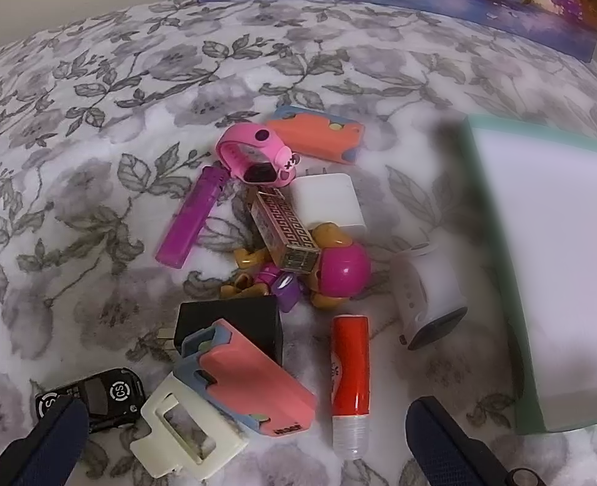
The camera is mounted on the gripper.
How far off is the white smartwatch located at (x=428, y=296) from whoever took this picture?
17.0 cm
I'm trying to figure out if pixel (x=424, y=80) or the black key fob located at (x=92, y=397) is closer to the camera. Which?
The black key fob located at (x=92, y=397)
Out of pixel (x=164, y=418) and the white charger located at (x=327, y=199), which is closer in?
Pixel (x=164, y=418)
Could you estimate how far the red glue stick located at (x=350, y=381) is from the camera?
17.7 cm
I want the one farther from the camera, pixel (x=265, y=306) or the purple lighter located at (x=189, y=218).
The purple lighter located at (x=189, y=218)
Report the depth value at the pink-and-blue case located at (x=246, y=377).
15.1 cm
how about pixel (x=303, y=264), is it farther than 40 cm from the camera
No
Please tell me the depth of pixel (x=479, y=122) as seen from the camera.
26.8 cm
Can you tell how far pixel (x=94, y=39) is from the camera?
41.9 cm
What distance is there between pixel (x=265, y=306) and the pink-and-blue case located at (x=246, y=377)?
3.8 cm
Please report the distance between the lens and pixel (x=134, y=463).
17.1 cm
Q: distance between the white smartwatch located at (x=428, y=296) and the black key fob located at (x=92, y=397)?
18.6 cm
